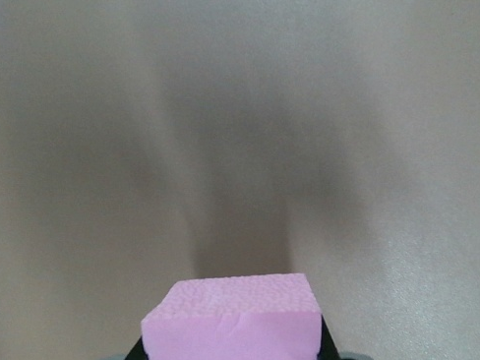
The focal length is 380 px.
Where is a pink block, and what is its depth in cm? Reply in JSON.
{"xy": [230, 341], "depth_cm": 11.9}
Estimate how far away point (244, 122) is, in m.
0.249
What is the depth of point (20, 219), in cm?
28.1
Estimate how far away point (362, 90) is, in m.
0.234
